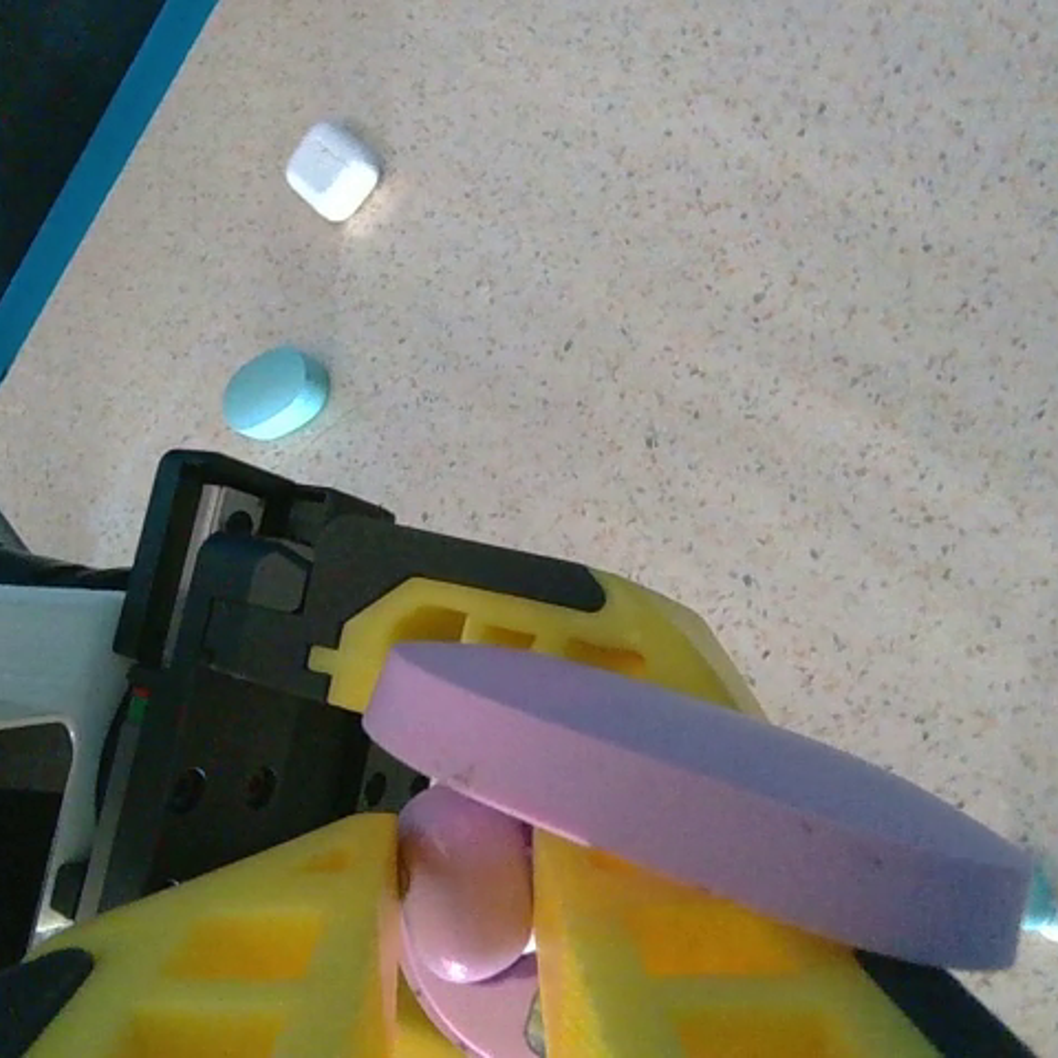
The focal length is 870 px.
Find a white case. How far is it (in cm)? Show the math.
Position in the image: (333, 170)
Endpoints: (307, 201), (359, 138)
Size in pixels = sqrt((359 - 307)**2 + (201 - 138)**2) = 82 px
Actual size ~ 4.4 cm
Distance from the camera = focal length * actual size / size in pixels = 870 * 4.4 / 82 = 46.7 cm
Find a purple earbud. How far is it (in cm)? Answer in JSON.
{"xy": [463, 878], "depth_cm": 9.2}
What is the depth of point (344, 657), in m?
0.117
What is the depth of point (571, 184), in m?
0.414
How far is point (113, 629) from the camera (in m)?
0.138
